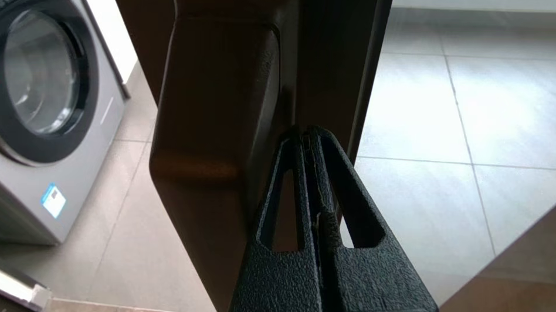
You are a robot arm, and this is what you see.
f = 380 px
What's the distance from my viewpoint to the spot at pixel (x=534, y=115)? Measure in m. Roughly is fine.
Approx. 1.46 metres.
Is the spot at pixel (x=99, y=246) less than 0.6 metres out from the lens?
No.
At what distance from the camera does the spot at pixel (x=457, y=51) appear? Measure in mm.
Approx. 1658 millimetres.
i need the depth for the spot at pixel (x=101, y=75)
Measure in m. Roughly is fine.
Approx. 1.28 metres.
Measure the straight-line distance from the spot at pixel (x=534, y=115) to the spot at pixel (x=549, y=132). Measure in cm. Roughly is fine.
Approx. 9 centimetres.
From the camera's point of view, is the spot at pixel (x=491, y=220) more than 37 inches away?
Yes.
